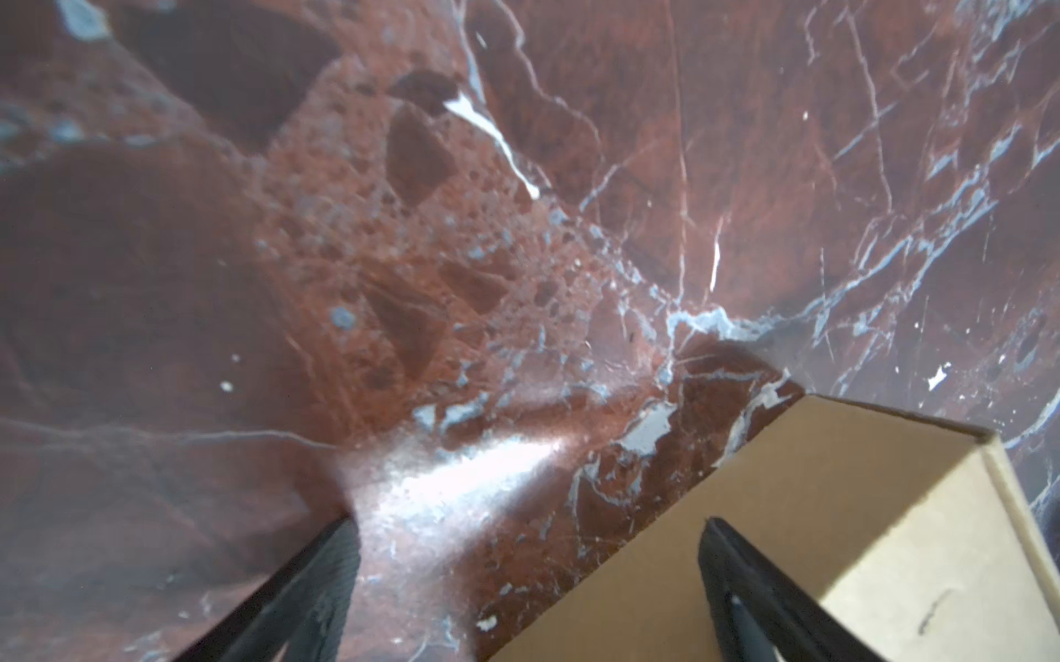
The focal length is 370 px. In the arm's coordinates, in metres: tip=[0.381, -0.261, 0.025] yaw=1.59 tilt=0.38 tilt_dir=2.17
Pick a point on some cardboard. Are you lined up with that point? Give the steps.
Cardboard: pixel (969, 601)
Going straight down, the gripper lands at: (506, 497)
Error right in the image ≈ 0.114 m
Error up in the image ≈ -0.019 m
Image right, in the arm's axes = (cos(yaw), sin(yaw)) = (cos(1.59), sin(1.59)) = (-0.019, 1.000)
Image up, in the arm's axes = (-sin(yaw), cos(yaw)) = (-1.000, -0.019)
Move = error right × image right + error up × image up = 0.114 × (-0.019, 1.000) + (-0.019) × (-1.000, -0.019) = (0.017, 0.114) m
New position = tip + move = (0.381, -0.261) + (0.017, 0.114) = (0.398, -0.147) m
Length of the move = √(0.017² + 0.114²) = 0.115 m
Lined up (within 0.02 m)? 0.115 ≥ 0.02, so no
